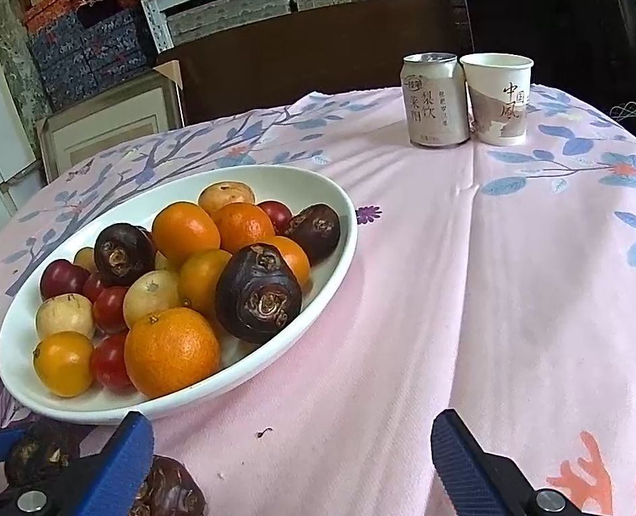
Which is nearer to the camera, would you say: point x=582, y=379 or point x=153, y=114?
Looks like point x=582, y=379.
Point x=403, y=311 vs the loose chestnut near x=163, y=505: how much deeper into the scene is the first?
Point x=403, y=311 is 85 mm farther back.
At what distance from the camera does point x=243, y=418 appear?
Close to 183 mm.
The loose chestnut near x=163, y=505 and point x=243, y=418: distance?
About 59 mm, straight-line.
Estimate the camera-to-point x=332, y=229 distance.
249 mm from the camera.
